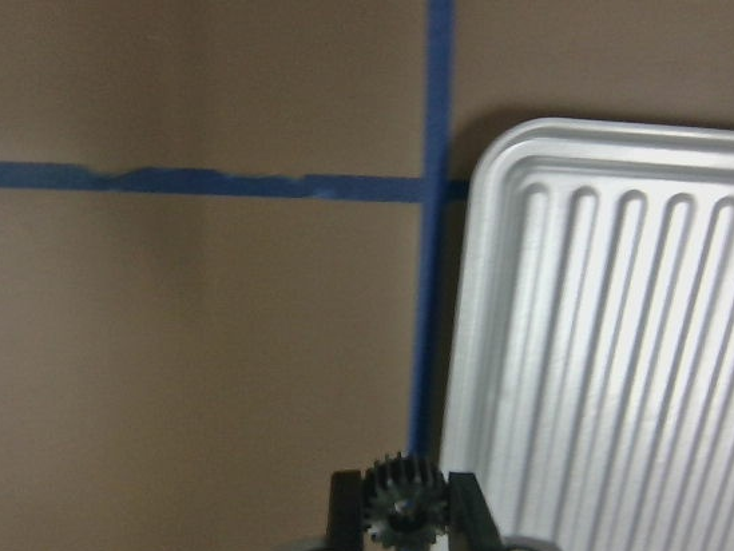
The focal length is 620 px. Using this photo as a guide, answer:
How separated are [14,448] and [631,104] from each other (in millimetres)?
327

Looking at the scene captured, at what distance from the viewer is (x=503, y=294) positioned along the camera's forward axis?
291 mm

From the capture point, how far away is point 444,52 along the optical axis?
25.4 centimetres

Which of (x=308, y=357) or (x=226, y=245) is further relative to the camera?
(x=308, y=357)

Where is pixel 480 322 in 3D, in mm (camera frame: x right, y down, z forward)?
(54, 22, 294)

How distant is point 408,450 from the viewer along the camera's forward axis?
31.5 cm

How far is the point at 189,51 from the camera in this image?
0.810 feet

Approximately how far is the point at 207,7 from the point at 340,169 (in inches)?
3.18

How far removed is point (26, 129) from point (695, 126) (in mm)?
281

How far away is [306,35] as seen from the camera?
0.815 ft

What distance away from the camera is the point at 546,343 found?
0.299m

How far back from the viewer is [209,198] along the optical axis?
0.266 metres

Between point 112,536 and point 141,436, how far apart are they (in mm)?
65

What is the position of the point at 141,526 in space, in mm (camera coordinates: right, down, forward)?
(-117, 130, 319)

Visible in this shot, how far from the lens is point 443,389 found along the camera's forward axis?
30.5 centimetres

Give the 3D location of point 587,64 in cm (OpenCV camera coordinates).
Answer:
(9.1, -8.7, 26.0)

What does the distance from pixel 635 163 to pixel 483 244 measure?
73 millimetres

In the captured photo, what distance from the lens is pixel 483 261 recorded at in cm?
28.3

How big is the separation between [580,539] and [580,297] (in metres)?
0.144

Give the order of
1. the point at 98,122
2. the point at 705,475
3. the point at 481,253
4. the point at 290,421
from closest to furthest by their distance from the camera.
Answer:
1. the point at 98,122
2. the point at 481,253
3. the point at 290,421
4. the point at 705,475

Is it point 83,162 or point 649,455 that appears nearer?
point 83,162

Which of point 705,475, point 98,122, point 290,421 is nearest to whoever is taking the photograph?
point 98,122

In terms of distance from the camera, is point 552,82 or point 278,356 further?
point 278,356
